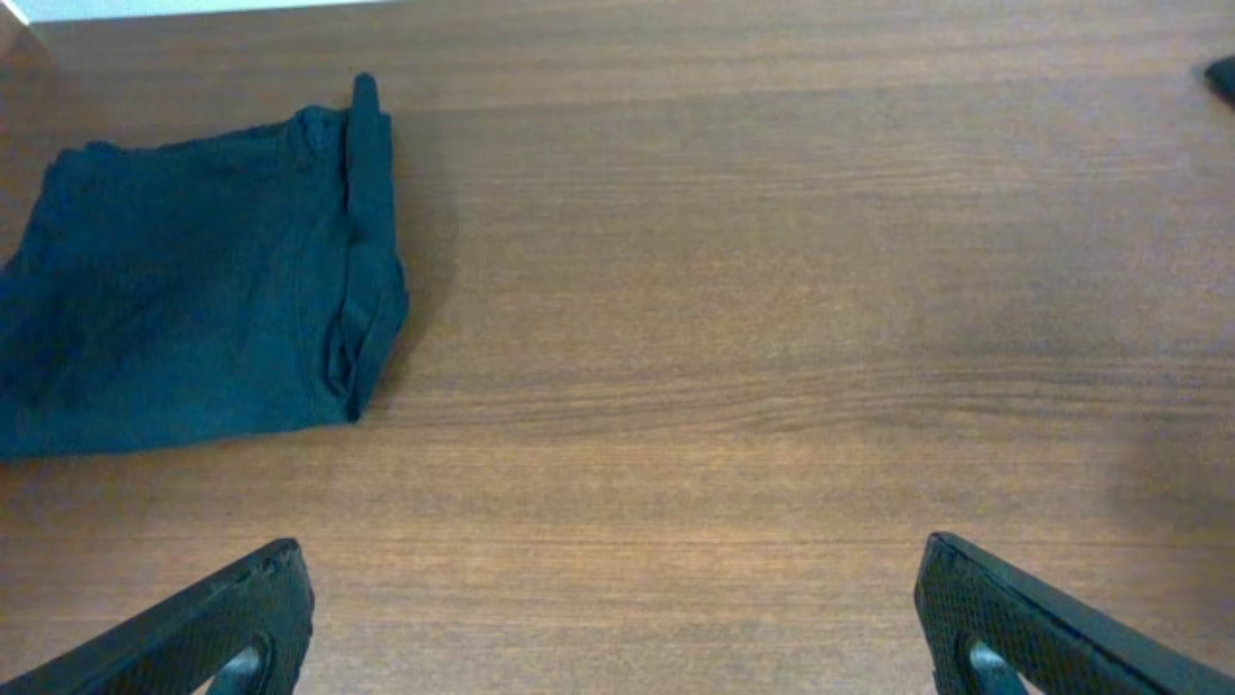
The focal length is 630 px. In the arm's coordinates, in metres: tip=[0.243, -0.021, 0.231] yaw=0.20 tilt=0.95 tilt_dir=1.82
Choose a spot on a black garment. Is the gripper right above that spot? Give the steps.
Black garment: pixel (203, 296)
Where the gripper would land: (651, 650)
Gap right in the image ≈ -0.274 m
Gap up in the image ≈ 0.194 m
Image right, in the arm's axes = (cos(yaw), sin(yaw)) = (cos(0.20), sin(0.20)) = (0.980, 0.199)
Image up, in the arm's axes = (-sin(yaw), cos(yaw)) = (-0.199, 0.980)
Move = gap right * image right + gap up * image up = -0.274 * (0.980, 0.199) + 0.194 * (-0.199, 0.980) = (-0.307, 0.136) m
Target = tip + move = (0.243, -0.021) + (-0.307, 0.136) = (-0.064, 0.115) m
Distance to move = sqrt((-0.307)^2 + 0.136^2) = 0.336 m
Lined up (within 0.02 m)? 0.336 >= 0.02, so no
